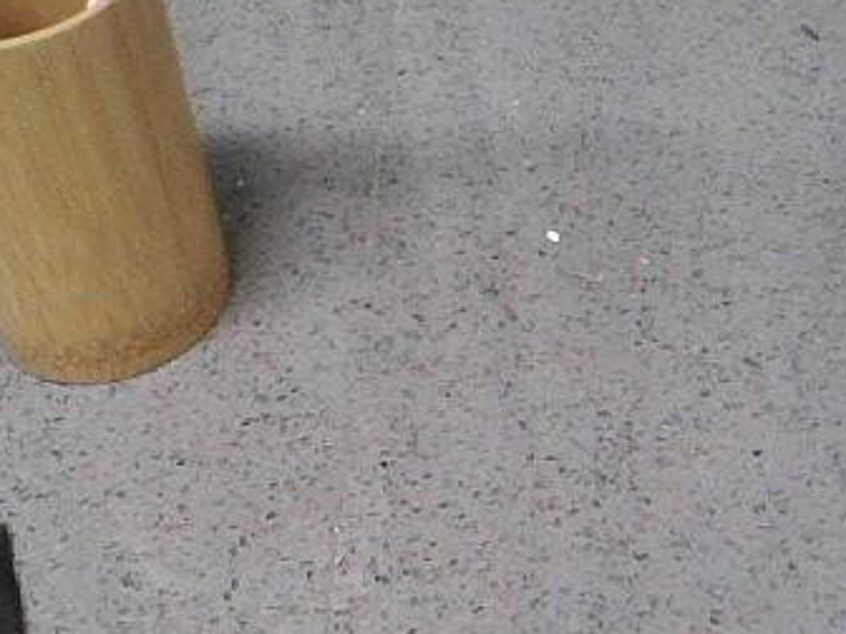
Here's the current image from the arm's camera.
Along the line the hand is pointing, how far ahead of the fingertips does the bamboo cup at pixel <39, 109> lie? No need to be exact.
about 20 cm
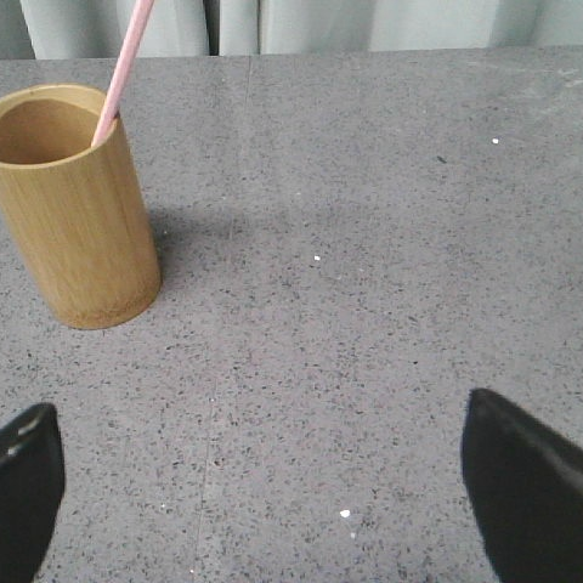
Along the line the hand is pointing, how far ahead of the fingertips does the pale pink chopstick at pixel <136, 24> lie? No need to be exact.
about 20 cm
